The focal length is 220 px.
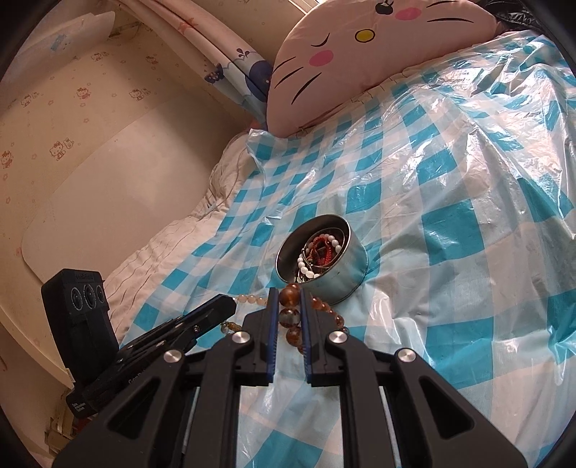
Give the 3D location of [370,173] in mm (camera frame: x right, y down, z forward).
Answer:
(129, -108, 325)

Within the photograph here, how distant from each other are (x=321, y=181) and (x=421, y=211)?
27.3 centimetres

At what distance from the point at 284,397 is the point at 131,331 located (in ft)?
1.241

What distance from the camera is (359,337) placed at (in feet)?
0.554

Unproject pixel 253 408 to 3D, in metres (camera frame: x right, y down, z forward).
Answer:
(-0.034, 0.158, 0.164)

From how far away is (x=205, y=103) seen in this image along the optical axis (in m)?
1.076

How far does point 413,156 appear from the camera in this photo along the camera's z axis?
0.269m

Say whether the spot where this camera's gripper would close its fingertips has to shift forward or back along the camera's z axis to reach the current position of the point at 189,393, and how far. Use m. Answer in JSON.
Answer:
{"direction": "back", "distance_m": 0.070}

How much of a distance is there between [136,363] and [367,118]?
68.7cm

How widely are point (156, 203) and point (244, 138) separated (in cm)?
47.5

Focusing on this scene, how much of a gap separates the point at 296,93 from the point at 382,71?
0.340m

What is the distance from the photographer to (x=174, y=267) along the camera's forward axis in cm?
47.5

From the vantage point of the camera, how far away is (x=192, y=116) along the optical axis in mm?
1003

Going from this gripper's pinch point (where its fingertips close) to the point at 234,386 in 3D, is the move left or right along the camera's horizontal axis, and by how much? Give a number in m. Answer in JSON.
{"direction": "left", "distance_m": 0.018}

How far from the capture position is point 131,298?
41.2 centimetres

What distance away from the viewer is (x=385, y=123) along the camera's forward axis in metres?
0.435

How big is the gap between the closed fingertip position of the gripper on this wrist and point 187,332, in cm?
7.8

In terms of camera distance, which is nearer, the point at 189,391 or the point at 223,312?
the point at 189,391

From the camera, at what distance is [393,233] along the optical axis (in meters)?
0.222

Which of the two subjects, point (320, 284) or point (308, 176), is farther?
point (308, 176)

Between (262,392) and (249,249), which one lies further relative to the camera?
(249,249)

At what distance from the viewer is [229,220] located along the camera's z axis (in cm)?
60.6

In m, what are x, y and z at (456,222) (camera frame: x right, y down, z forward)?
(0.152, -0.017, 0.159)

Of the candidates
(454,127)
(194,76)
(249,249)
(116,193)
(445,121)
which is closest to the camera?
(454,127)

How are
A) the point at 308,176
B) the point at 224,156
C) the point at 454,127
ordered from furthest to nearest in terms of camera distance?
the point at 224,156 → the point at 308,176 → the point at 454,127

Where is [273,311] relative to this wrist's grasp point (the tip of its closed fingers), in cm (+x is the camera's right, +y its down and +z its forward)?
(-0.8, -0.4, -3.2)

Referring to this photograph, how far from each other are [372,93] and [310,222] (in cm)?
64.5
